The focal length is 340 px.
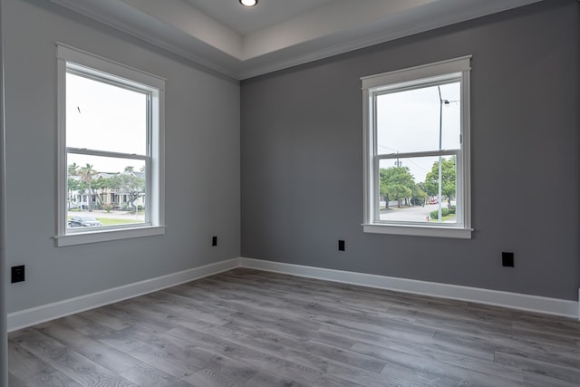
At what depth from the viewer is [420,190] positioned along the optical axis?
339cm

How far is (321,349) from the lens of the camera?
7.02 feet

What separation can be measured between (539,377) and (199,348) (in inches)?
77.2

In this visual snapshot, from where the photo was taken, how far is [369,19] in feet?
10.4

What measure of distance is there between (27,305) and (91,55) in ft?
6.91

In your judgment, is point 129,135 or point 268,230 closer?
point 129,135

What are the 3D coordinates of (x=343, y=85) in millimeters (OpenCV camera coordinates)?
(599, -1198, 3725)

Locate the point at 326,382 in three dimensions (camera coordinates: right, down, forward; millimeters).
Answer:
(194, 998, 1774)

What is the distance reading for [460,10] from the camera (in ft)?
9.74

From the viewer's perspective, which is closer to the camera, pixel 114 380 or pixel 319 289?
pixel 114 380

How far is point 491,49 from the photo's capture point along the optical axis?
9.69 ft

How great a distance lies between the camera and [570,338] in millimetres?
2273

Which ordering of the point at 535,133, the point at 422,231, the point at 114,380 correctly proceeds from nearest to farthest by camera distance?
the point at 114,380 → the point at 535,133 → the point at 422,231

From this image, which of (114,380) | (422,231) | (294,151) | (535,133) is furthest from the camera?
(294,151)

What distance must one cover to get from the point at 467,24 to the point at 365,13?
921 mm

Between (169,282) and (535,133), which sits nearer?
(535,133)

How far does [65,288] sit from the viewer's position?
2.77m

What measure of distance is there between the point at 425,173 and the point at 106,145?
3.10 meters

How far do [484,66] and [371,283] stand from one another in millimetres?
2324

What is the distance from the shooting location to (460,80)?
3127 mm

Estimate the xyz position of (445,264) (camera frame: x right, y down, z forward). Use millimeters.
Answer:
(1469, 668, 3168)

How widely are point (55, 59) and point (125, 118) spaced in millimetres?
760

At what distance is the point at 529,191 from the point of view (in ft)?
9.21
